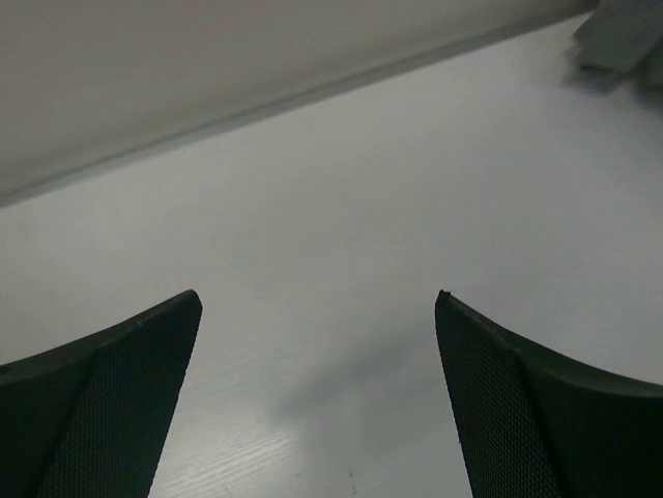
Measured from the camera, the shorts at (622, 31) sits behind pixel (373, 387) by 7.3 cm.
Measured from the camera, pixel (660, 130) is 51.5 cm away.
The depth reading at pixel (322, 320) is 40.7 cm.
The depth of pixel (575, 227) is 45.7 cm.
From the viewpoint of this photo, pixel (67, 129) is 41.6 cm away.
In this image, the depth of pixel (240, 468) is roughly 35.4 cm.
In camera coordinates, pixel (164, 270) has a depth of 41.9 cm.
